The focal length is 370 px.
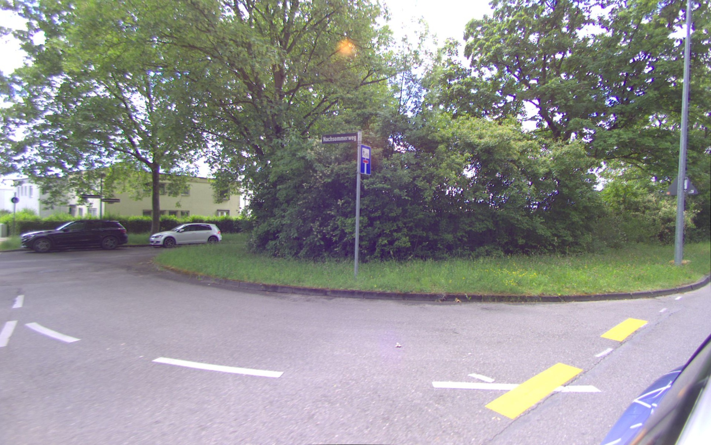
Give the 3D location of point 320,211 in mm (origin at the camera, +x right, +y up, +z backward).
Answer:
(-901, 187, -10807)

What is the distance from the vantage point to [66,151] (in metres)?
18.8

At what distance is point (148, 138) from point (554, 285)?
16.1m

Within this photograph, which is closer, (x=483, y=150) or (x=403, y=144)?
(x=483, y=150)

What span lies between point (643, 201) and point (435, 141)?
1717 centimetres

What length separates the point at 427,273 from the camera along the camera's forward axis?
26.9 ft

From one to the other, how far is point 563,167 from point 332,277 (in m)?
8.64

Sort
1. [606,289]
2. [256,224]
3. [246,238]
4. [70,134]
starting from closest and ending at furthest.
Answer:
[606,289]
[256,224]
[246,238]
[70,134]

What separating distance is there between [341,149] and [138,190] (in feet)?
103

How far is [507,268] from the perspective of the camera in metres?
8.71

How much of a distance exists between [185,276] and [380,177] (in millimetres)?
6051

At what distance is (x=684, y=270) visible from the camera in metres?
9.46

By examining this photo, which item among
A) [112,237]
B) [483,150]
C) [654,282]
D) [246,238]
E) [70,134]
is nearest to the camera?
[654,282]

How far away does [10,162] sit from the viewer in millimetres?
21545

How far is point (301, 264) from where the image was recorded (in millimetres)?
9511

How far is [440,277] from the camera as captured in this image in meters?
7.66

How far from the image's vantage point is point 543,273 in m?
8.53

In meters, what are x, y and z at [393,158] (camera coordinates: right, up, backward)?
(1.27, 1.73, -10.97)

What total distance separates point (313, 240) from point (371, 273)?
9.50 feet

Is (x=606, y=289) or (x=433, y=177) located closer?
(x=606, y=289)

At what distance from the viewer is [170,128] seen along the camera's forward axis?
11.9 metres

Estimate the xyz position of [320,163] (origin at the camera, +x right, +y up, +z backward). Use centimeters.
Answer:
(-81, 139, -970)

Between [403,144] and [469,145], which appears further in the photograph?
[403,144]
